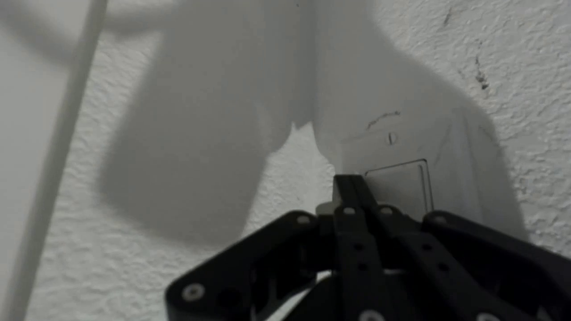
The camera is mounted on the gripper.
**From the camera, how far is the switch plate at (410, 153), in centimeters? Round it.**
17

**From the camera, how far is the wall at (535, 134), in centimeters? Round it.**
13

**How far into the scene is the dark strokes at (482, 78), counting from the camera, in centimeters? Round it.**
16

